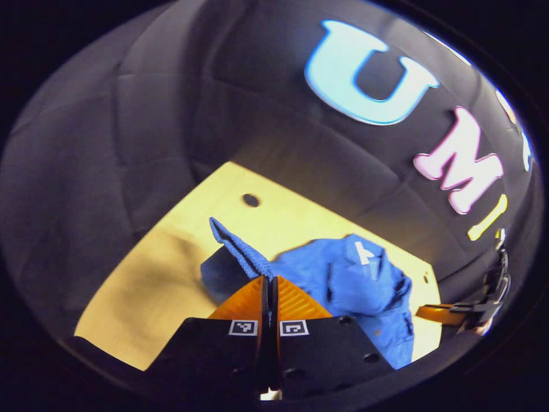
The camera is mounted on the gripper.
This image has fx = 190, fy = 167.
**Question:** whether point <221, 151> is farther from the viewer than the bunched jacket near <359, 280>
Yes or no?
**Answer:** Yes

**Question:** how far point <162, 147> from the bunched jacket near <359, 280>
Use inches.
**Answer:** About 27.5 in

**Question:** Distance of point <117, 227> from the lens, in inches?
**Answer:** About 17.7 in

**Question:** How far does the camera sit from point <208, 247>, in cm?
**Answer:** About 31.7 cm

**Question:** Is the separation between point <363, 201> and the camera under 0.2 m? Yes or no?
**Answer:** No

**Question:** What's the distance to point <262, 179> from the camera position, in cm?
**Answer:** About 56.3 cm

